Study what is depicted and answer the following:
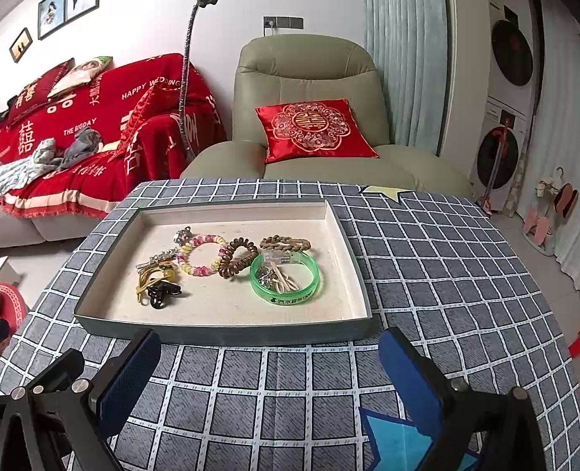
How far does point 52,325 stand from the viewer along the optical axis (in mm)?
203

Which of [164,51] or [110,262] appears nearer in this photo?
[110,262]

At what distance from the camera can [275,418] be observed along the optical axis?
0.534ft

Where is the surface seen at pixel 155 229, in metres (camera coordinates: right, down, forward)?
(-0.205, -0.013, 0.361)

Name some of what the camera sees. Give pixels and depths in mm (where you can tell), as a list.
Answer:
- braided brown band (285,243)
- shallow grey tray (225,333): 199 mm
- brown coil hair tie (238,257)
- green armchair (305,95): 1115 mm
- yellow hair tie (145,285)
- green bangle (285,283)

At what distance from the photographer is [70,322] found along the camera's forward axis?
0.700 feet

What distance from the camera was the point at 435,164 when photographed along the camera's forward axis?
82.4cm

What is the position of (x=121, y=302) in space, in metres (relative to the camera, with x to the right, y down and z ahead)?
(-0.191, 0.073, 0.242)

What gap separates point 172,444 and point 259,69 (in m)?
1.38

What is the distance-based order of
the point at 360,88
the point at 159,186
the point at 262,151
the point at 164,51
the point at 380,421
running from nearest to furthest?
1. the point at 380,421
2. the point at 159,186
3. the point at 262,151
4. the point at 360,88
5. the point at 164,51

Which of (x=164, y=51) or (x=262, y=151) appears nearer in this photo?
(x=262, y=151)

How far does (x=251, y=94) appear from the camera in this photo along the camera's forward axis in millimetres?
1116

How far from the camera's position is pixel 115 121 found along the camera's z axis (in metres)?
1.22

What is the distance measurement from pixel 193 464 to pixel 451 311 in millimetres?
298

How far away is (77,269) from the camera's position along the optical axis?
0.917 ft

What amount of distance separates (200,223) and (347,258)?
221mm

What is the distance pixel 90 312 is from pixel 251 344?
182 mm

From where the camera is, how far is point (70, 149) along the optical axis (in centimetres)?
104.7
